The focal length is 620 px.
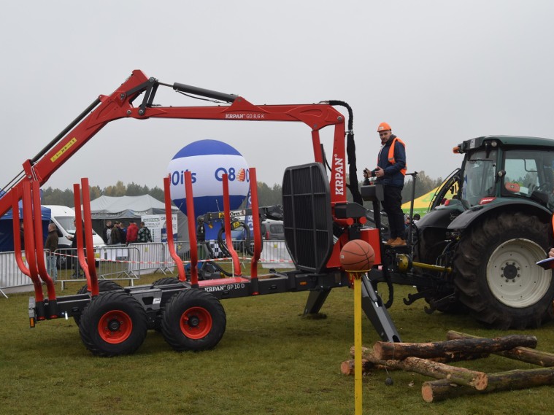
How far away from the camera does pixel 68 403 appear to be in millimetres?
5417

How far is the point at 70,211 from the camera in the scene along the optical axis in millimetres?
26464

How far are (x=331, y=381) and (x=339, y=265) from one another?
2.36m

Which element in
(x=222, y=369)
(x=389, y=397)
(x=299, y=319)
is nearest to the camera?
(x=389, y=397)

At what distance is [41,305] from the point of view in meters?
7.39

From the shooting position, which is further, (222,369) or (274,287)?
(274,287)

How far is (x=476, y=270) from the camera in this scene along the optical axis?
27.1 ft

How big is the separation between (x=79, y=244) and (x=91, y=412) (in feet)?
11.3

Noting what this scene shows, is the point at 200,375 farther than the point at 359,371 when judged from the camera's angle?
Yes

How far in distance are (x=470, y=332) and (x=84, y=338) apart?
502cm

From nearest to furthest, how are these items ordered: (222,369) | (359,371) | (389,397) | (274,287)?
(359,371) → (389,397) → (222,369) → (274,287)

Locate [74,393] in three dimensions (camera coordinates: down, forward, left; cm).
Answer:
(175, 577, 190)

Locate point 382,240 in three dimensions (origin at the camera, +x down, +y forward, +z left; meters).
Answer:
(0.45, 8.46, -1.44)

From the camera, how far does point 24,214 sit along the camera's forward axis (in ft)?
23.6

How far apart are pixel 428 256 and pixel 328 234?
8.74 ft

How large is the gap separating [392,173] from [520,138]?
7.17 ft

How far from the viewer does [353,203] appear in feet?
26.1

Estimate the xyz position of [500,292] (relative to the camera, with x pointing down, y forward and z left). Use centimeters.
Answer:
(116, 845, -305)

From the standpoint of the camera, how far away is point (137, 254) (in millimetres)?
17690

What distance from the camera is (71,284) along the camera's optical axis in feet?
53.4

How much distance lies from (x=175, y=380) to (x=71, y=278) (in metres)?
11.4

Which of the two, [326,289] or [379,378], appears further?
[326,289]

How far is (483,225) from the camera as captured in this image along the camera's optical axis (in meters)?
8.44
